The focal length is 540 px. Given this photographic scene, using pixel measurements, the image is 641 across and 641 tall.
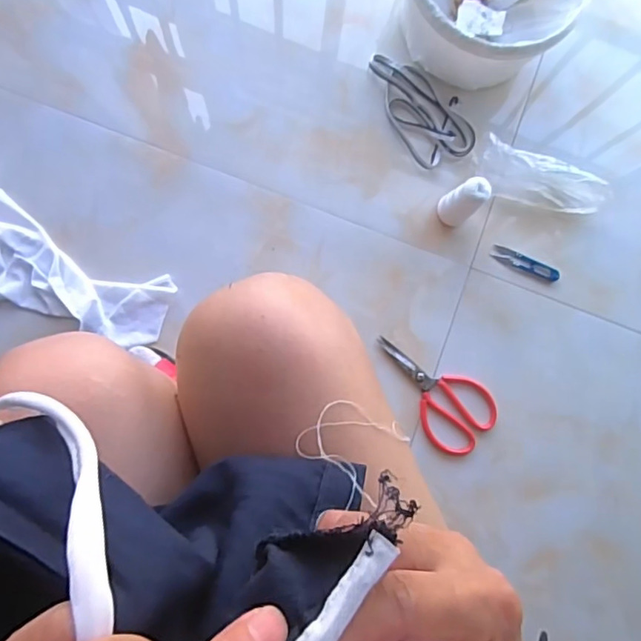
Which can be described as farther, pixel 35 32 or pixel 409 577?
pixel 35 32

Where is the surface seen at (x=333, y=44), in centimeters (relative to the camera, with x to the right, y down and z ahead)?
(2.9, -62.2, 118.3)

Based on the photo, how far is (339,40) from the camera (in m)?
1.19

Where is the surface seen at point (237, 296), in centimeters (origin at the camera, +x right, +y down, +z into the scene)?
(-4.9, -1.5, 32.9)

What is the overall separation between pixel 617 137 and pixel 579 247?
21.23 inches

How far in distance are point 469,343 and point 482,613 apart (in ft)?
1.91

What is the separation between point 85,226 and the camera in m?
0.72

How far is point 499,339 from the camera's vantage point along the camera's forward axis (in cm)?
74.8

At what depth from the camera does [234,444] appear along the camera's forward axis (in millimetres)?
309

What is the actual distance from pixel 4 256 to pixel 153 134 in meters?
0.24

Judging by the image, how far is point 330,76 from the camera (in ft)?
2.44

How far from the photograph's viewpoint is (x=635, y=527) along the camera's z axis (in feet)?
2.44

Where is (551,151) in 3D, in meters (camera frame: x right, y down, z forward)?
(0.559, -0.409, 1.268)

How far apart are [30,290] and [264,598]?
2.156ft

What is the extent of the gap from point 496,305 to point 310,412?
50.9 cm

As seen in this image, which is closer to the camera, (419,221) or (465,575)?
(465,575)

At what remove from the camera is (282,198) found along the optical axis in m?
0.73

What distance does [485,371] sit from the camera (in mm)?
747

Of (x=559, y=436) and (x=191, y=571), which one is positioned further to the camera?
(x=559, y=436)

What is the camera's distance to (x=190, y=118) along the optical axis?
0.72 m

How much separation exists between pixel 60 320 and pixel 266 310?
19.70 inches
